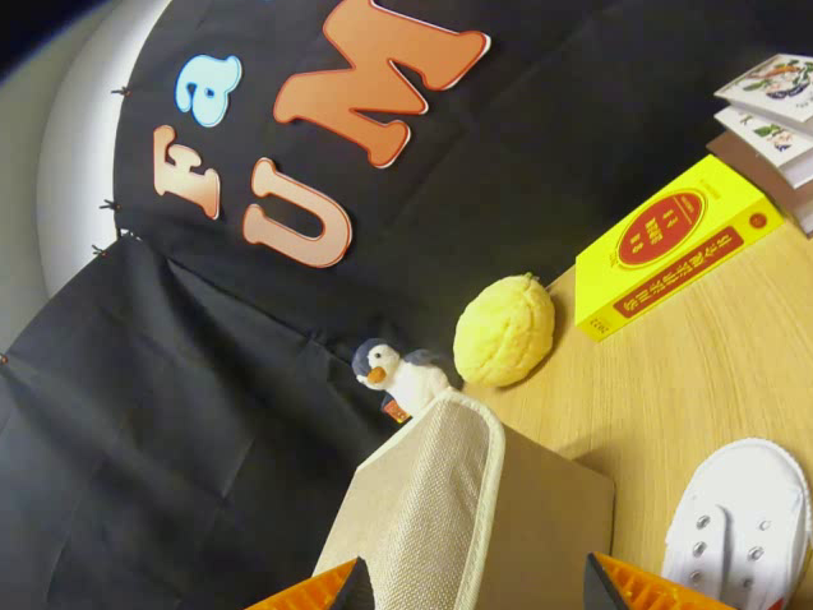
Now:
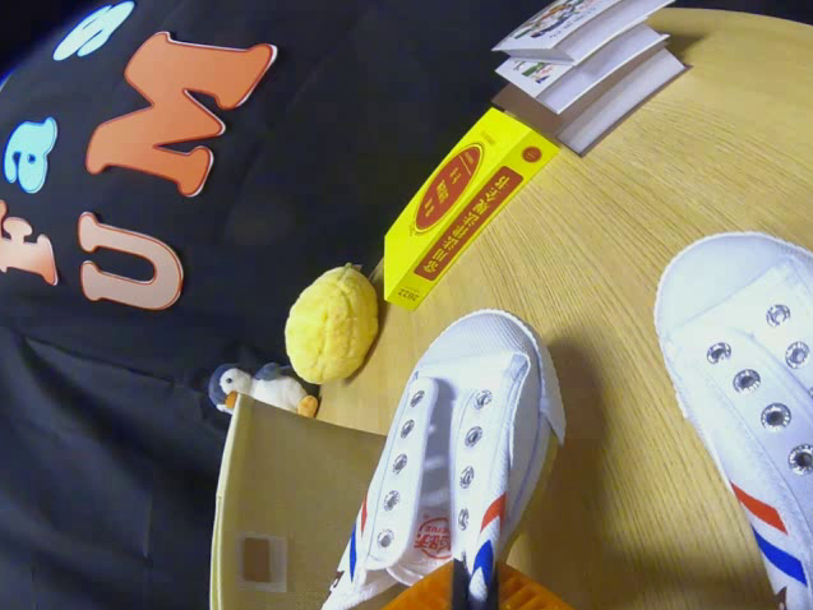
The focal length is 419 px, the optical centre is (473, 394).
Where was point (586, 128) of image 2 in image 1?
out of view
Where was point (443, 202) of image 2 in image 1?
[655, 243]
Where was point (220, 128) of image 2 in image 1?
[422, 107]
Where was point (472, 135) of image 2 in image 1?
[689, 179]
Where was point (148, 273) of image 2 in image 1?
[316, 231]
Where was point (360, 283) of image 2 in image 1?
[543, 297]
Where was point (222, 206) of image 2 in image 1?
[409, 183]
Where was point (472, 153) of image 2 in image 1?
[691, 200]
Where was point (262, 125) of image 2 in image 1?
[465, 113]
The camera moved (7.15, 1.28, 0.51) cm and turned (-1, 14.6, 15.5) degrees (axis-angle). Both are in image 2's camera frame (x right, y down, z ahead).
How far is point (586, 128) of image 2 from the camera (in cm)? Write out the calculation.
In image 1: out of view, so can't triangulate
Estimated depth ~ 27.7 cm
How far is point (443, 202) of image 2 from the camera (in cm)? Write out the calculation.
In image 1: (655, 243)
Lens distortion: too large to triangulate
Estimated depth ~ 41.9 cm
